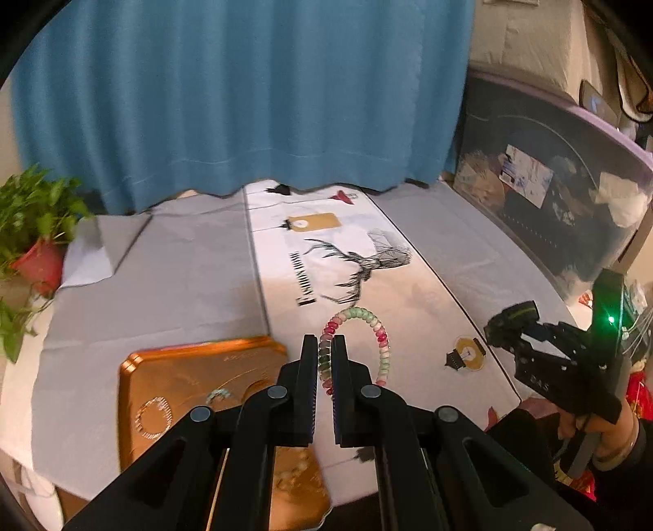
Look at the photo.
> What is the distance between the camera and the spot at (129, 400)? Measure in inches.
The range from the camera to the spot at (129, 400) is 9.4 in.
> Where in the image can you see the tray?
(184, 368)
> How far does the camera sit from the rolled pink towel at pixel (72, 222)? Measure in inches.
I can't answer that: there isn't a rolled pink towel in the photo.
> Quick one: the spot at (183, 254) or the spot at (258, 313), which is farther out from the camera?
Checking the spot at (258, 313) against the spot at (183, 254), the farther from the camera turns out to be the spot at (183, 254).
